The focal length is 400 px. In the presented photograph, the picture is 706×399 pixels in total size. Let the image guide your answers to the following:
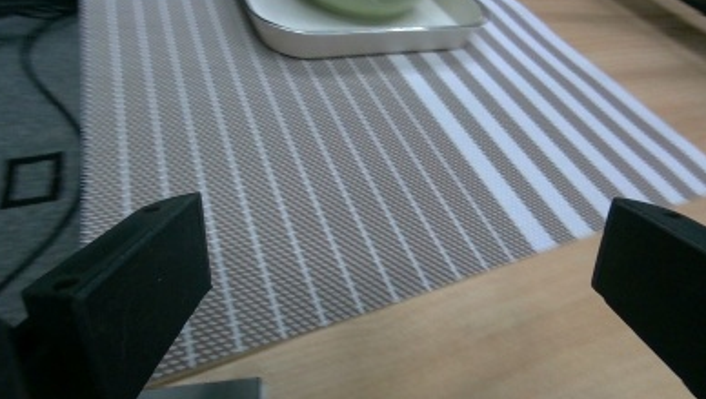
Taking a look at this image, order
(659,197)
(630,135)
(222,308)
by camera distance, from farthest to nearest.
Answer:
(630,135) → (659,197) → (222,308)

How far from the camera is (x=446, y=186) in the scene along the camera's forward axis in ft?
0.56

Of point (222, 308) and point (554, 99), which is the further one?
point (554, 99)

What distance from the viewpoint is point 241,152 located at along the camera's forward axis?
0.17 m

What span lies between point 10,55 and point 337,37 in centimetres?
130.9

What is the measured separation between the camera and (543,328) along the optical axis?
13.4 cm

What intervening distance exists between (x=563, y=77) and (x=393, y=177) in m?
0.16

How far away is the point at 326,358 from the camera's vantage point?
0.385 ft

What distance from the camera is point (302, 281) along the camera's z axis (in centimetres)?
13.2

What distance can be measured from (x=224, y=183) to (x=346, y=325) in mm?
72

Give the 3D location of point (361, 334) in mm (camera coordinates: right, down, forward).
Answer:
(3, 42, 124)

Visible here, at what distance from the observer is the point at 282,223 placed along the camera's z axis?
0.15 metres

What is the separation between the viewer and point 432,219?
0.517ft

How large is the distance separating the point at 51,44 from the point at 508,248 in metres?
1.43

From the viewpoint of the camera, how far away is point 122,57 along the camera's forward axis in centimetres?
19.3

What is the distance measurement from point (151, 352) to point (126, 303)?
0.042ft

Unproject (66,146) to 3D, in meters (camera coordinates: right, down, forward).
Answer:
(-0.663, -0.122, 0.925)

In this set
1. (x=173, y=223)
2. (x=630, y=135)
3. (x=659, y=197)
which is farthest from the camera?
(x=630, y=135)

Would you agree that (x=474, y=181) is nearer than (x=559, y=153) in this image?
Yes

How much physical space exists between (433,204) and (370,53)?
10.9 centimetres

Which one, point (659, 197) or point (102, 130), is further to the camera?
point (659, 197)

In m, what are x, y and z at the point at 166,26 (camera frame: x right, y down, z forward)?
(-0.101, -0.094, 0.215)

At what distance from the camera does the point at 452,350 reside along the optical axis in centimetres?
12.4
